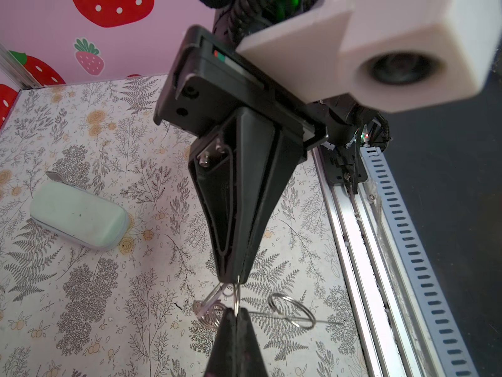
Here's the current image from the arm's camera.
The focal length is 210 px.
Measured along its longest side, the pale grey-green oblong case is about 6.9 inches.
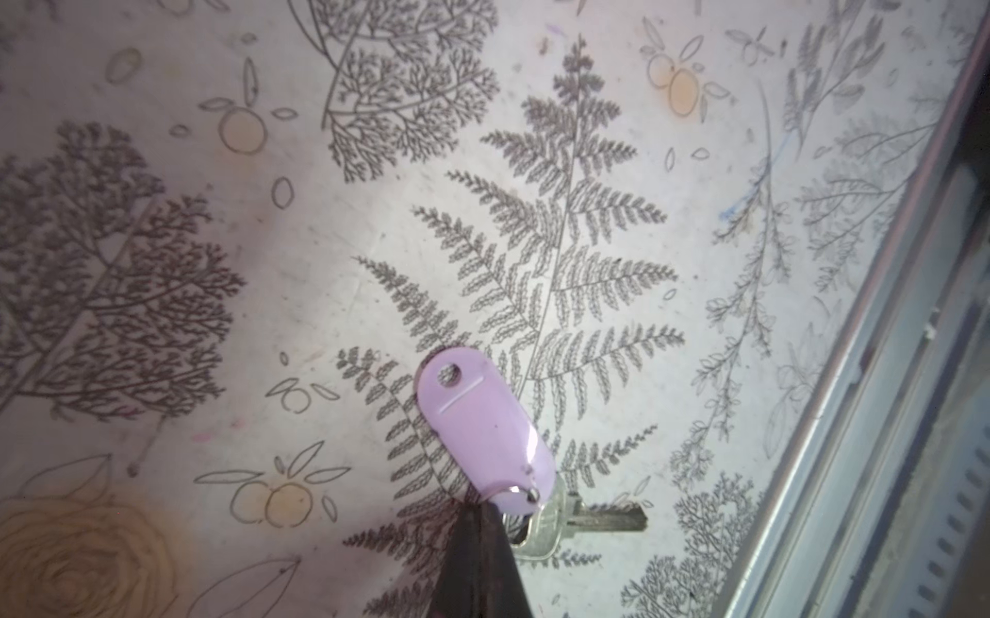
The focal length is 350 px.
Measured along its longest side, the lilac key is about 2.0 inches.
